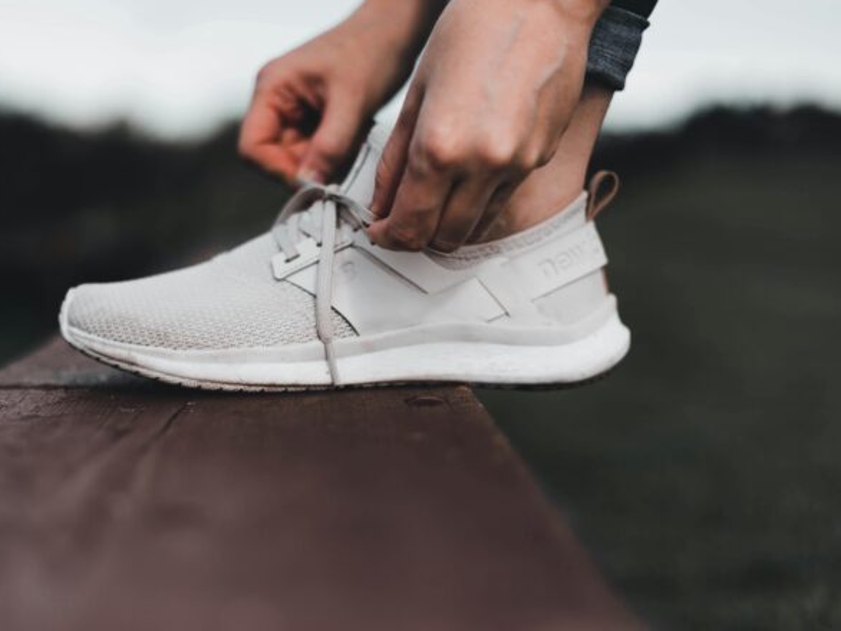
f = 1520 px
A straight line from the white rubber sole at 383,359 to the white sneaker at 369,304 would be 2.8 centimetres long.
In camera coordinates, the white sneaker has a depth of 73.3 centimetres.
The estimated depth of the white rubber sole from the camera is 72.6 centimetres.
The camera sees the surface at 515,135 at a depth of 62.0 centimetres.
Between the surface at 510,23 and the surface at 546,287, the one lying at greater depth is the surface at 546,287.
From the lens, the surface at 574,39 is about 64.9 centimetres away.
